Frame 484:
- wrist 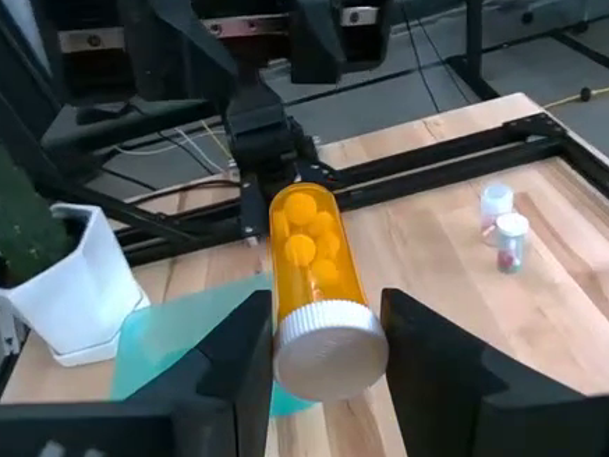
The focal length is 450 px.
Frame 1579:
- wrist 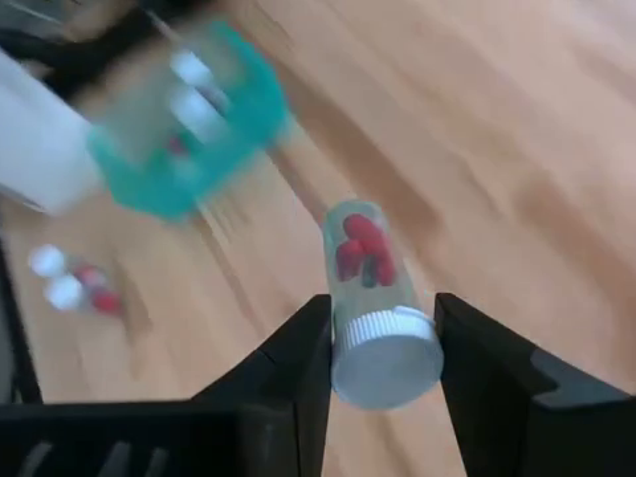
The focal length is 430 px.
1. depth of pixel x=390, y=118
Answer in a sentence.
Pixel x=390, y=118 sits about 396 mm away.
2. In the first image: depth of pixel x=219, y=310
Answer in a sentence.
Pixel x=219, y=310 sits about 449 mm away.
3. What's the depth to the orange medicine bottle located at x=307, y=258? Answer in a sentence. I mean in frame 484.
I'd say 110 mm.
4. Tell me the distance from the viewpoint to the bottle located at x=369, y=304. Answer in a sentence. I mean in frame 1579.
The bottle located at x=369, y=304 sits about 98 mm away.
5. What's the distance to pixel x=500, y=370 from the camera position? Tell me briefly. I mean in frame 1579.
Somewhere near 65 mm.
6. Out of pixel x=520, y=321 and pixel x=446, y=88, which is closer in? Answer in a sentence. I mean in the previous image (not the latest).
Pixel x=520, y=321 is nearer the lens.
